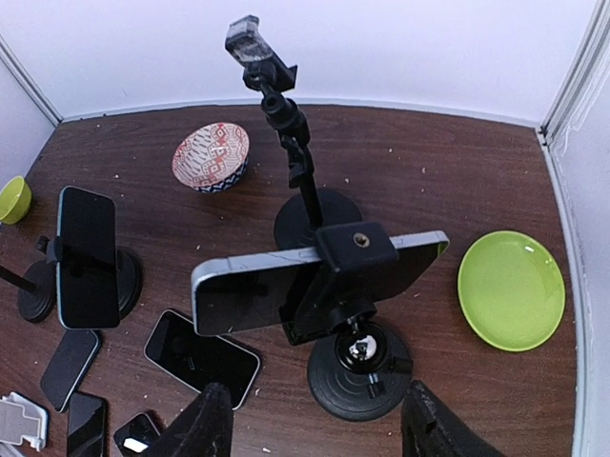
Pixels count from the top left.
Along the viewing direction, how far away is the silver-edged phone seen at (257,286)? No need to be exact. About 5 in.
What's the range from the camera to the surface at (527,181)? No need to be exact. About 16 in.
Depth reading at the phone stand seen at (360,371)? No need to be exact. About 6 in.
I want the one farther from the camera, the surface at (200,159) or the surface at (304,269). The surface at (200,159).
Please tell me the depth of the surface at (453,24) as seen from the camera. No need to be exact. About 15 in.
